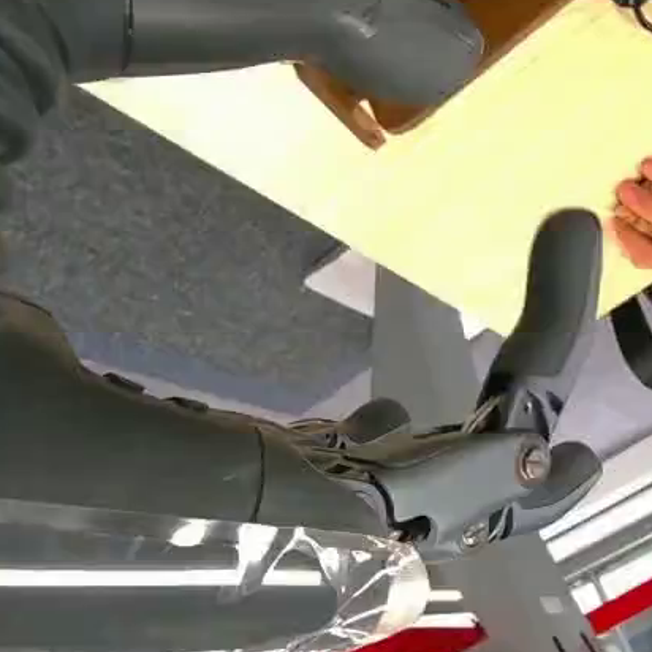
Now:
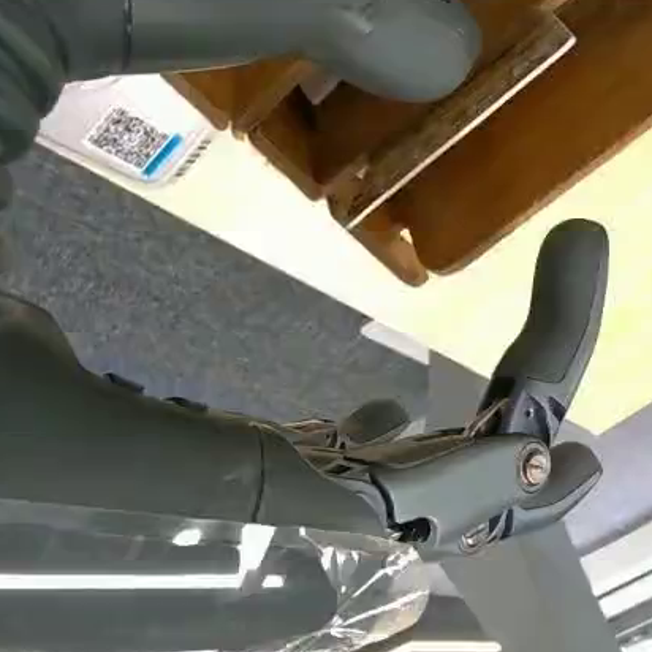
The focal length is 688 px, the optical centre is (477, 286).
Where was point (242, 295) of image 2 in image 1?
[182, 246]
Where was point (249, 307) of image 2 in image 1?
[189, 259]
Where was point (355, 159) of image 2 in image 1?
hidden
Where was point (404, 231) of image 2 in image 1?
[358, 98]
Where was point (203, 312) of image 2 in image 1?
[141, 264]
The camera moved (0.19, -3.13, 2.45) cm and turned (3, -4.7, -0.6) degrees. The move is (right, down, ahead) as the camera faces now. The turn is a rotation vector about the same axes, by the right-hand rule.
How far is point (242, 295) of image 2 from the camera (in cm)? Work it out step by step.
In image 1: (182, 246)
Lens distortion: small
Without the rotation = (182, 246) rotated by (-3, 4.7, 0.6) degrees = (247, 280)
Shift in y = 280 - 295 = -15 px
Pixels from centre = 280 - 286 = -6 px
Depth = (focal length * move down - pixels from centre * move ahead) / shift = (688 * (-3.13) - (-6) * 2.45) / (-15) = (-2153.44 - (-14.7)) / (-15) = -2138.74 / (-15) = 142.6 cm
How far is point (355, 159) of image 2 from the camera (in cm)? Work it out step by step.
In image 1: hidden, so can't triangulate
Depth ~ 16.4 cm
